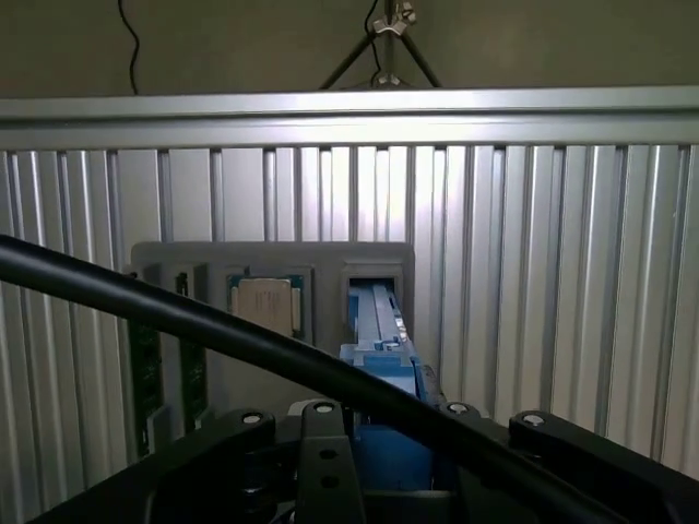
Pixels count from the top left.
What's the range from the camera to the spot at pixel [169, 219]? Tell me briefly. Roughly 317 millimetres.
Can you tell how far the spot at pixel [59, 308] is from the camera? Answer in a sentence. The depth is 331 millimetres.
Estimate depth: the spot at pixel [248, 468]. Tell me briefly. Estimated at 98 millimetres.
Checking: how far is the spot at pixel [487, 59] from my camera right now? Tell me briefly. Maybe 1125 millimetres.
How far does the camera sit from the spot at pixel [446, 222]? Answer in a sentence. The camera is 301 millimetres from the spot at pixel [446, 222].
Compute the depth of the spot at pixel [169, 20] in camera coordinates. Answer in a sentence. The depth is 1142 millimetres.
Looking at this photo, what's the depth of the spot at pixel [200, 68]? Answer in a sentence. I'd say 1142 millimetres.
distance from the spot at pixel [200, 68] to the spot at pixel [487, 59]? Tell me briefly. Looks like 764 millimetres.
